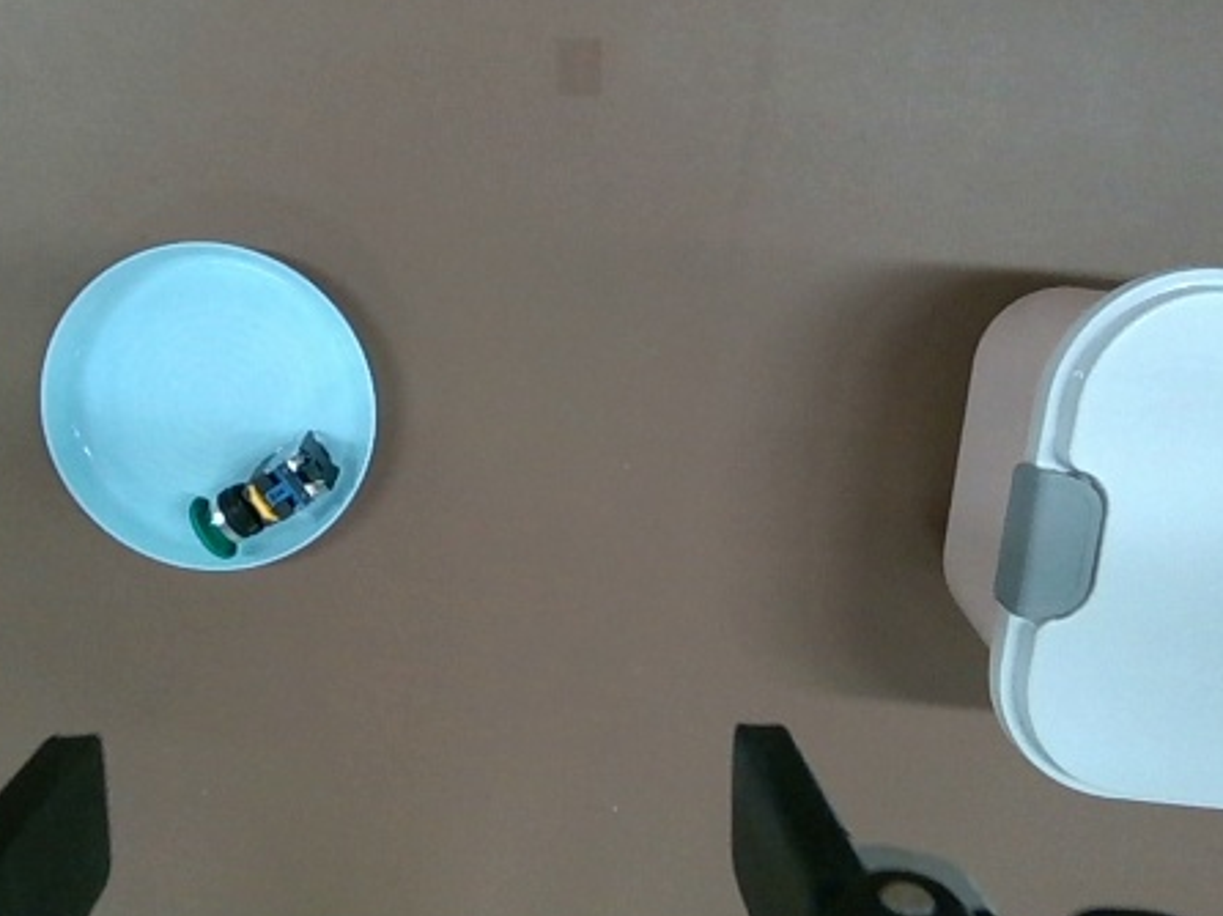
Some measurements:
teleop here, will the light blue plate fit between the pads at 90 mm open? True or false?
Answer:
false
Give me the depth of the light blue plate. (Unit: mm) No need to be exact.
Answer:
about 590 mm
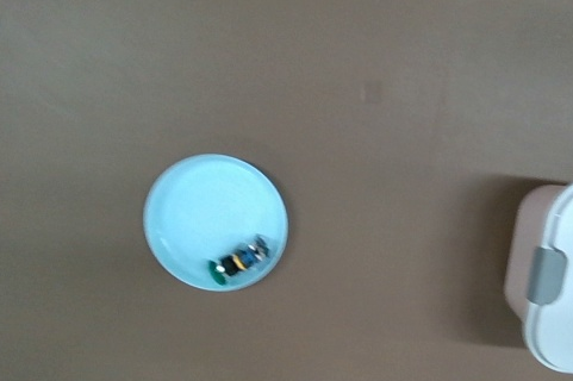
Give me the depth of the light blue plate. (Unit: mm) No need to be exact.
Answer:
about 623 mm
